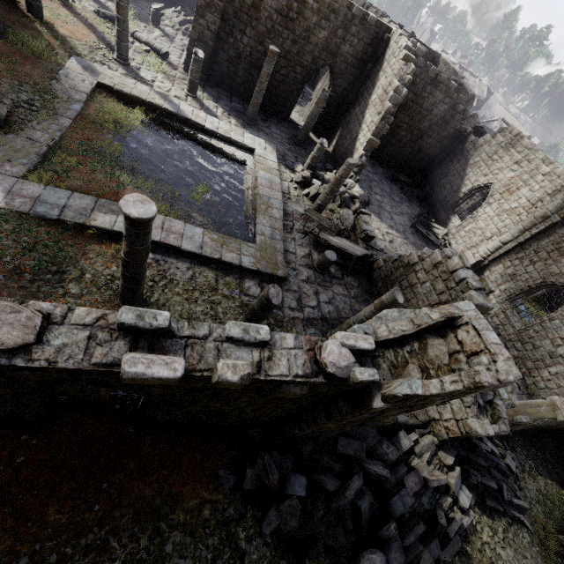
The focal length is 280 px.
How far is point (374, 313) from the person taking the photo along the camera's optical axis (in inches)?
344

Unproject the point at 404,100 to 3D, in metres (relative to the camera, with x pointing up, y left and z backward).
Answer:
(12.50, -8.45, -19.38)

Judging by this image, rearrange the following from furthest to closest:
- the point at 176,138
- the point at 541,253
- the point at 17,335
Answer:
the point at 541,253, the point at 176,138, the point at 17,335

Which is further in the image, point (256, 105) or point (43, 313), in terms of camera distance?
point (256, 105)

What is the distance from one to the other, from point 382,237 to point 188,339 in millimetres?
15266

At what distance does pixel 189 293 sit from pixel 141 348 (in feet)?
19.1

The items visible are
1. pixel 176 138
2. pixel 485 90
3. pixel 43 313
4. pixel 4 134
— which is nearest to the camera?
pixel 43 313

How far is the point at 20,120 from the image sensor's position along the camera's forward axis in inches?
372

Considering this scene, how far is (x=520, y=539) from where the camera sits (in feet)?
30.1

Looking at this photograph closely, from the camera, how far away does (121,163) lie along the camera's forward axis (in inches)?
432

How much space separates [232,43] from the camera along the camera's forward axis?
16.3 m

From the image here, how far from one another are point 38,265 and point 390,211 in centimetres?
1863

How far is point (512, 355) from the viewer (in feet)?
52.1

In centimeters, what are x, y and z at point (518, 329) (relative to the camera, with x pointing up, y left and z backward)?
(-265, -1329, -1584)

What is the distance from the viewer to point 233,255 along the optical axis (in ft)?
33.6

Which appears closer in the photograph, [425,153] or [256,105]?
[256,105]

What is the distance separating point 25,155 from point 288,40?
15116mm

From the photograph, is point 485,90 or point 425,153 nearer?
point 425,153

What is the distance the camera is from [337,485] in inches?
265

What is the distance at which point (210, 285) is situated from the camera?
938 cm

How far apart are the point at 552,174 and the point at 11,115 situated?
988 inches

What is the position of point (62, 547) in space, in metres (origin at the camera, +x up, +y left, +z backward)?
(-4.45, 3.69, -4.73)

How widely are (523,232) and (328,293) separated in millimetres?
13224
